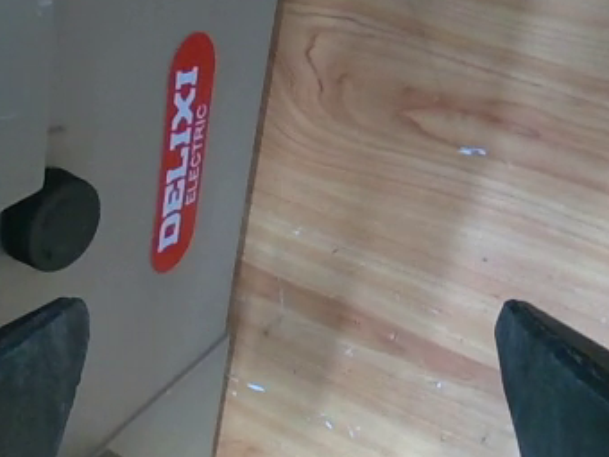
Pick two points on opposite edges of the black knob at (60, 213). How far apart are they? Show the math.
Physical size ≈ 2.3 cm
Edges: (15, 259), (90, 184)
Size in pixels = √((90 − 15)² + (259 − 184)²) = 106 px
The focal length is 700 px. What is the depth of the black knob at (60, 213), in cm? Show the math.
Distance from the camera = focal length × physical size ÷ size in pixels = 700 × 2.3 ÷ 106 = 15.2 cm
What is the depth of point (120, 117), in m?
0.175
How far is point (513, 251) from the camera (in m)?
0.252
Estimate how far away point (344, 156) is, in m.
0.267
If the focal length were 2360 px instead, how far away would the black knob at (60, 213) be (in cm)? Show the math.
Distance from the camera = focal length × physical size ÷ size in pixels = 2360 × 2.3 ÷ 106 = 51.2 cm
